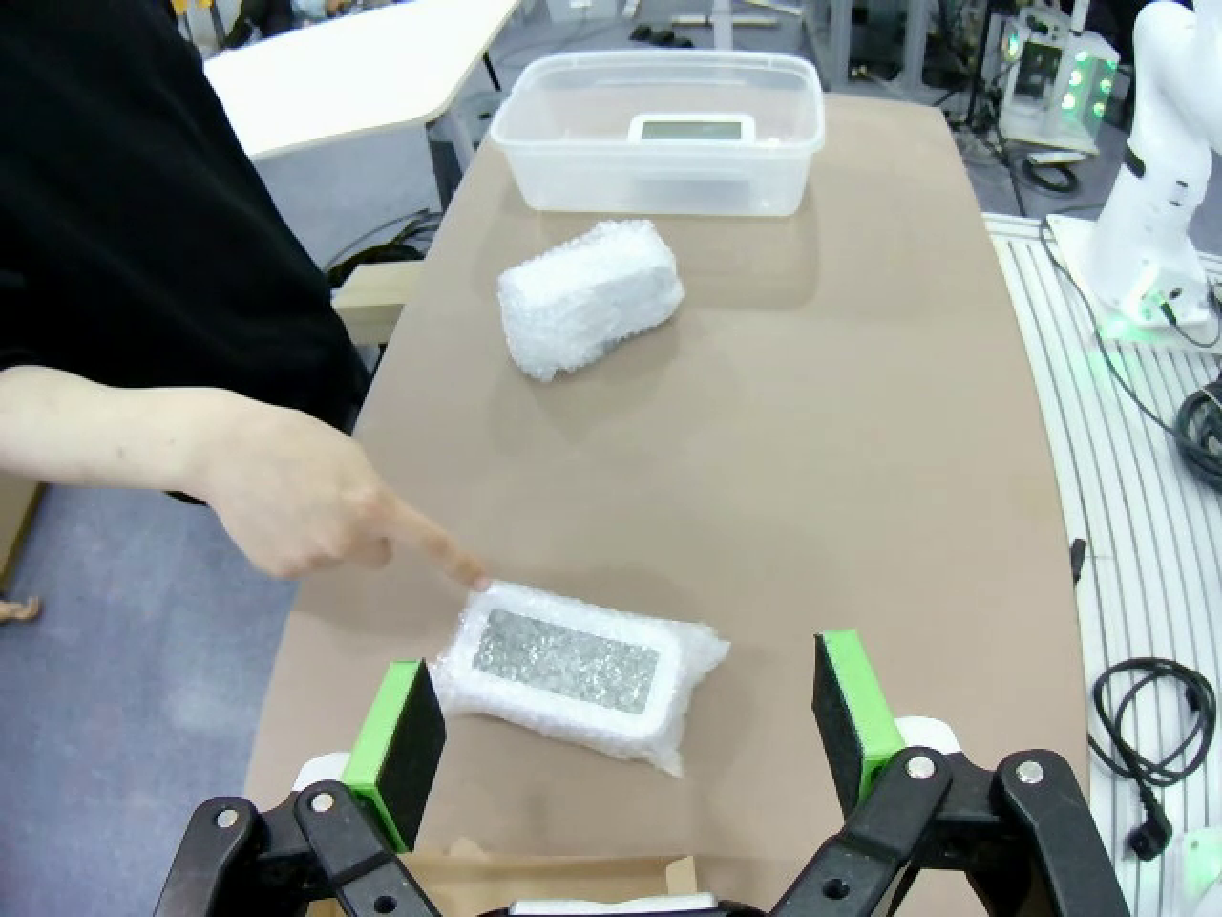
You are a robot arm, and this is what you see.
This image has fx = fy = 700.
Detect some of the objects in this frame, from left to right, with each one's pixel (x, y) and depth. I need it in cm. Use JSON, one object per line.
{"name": "white table", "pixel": [396, 65], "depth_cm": 99.8}
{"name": "cardboard box", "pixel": [464, 881], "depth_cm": 38.8}
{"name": "bubble wrapped package", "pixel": [568, 306], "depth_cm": 53.6}
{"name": "bubble wrapped package", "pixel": [619, 684], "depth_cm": 39.4}
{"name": "white rectangular device", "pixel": [621, 675], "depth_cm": 39.7}
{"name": "white rectangular device", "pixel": [646, 127], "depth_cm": 74.0}
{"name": "clear plastic bin", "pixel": [650, 130], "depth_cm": 73.5}
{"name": "black power cable", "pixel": [1033, 172], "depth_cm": 198.1}
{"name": "white table", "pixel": [1150, 583], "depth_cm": 55.5}
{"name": "black power cable", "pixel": [1196, 432], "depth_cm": 62.3}

